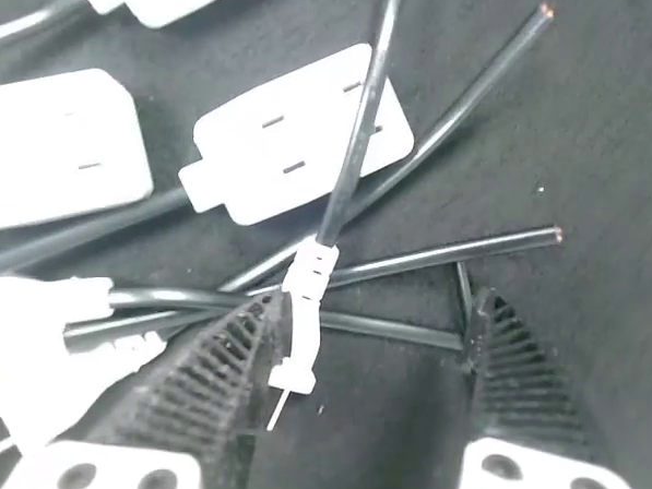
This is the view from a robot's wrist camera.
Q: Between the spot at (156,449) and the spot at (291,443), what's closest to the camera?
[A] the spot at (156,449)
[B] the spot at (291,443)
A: A
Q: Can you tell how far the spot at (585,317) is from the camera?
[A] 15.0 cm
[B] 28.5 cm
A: A
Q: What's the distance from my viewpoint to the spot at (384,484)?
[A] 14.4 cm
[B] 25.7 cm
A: A
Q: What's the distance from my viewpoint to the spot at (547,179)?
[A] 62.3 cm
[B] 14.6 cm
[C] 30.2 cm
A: B
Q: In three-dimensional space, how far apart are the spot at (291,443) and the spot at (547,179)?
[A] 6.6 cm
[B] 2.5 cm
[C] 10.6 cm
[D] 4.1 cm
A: C
